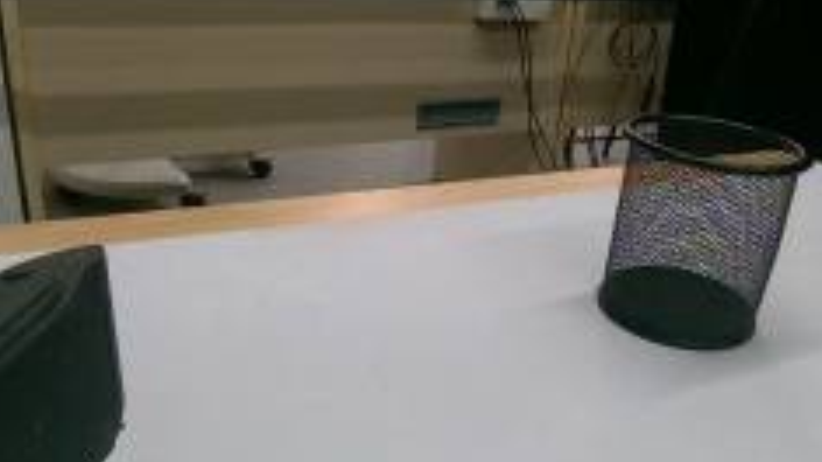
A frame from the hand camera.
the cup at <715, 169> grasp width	7.7 centimeters
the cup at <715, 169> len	12.6 centimeters
